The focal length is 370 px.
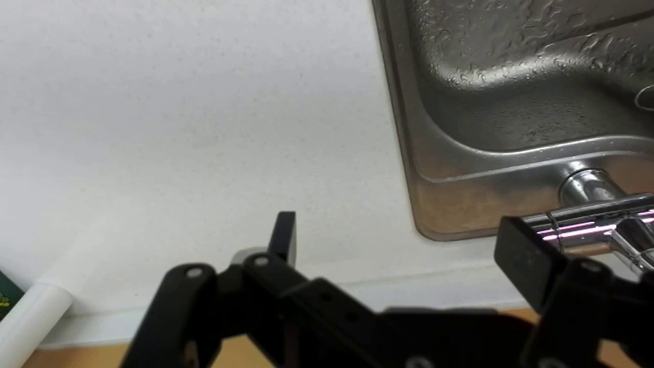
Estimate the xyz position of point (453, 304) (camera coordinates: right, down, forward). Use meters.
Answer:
(0.152, 0.145, 0.458)

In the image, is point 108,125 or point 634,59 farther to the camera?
point 634,59

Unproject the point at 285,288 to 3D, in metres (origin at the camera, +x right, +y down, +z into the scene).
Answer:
(-0.011, 0.027, 0.098)

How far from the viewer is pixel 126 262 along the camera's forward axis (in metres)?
0.54

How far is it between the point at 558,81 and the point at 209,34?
0.45 metres

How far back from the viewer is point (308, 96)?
1.211 feet

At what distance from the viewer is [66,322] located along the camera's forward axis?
625mm

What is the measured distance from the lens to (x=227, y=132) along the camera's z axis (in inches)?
15.79

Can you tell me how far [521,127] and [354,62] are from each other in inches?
9.12

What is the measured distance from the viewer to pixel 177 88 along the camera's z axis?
1.237 feet

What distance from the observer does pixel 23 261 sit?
0.56 meters

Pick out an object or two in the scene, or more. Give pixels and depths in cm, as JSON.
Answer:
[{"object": "faucet", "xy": [588, 225], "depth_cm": 35.7}]

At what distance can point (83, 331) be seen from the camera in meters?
0.60

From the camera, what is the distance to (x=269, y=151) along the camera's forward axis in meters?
0.41

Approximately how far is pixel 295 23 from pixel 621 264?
1.224 feet

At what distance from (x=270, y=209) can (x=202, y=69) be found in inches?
6.96

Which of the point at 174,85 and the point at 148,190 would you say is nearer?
the point at 174,85
